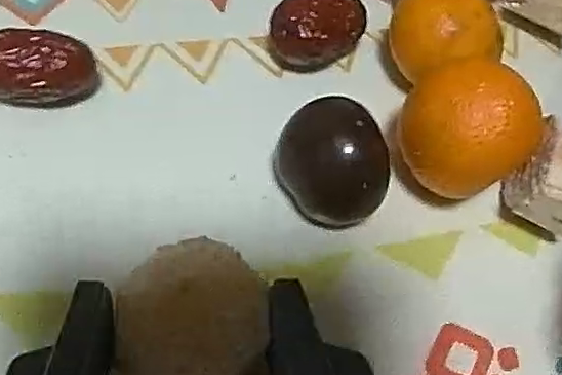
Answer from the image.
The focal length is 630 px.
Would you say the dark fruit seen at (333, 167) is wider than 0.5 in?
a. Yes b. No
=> a
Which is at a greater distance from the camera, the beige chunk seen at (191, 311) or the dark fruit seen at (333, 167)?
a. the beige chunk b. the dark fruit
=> b
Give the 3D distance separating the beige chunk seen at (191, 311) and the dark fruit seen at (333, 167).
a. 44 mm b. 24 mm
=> a
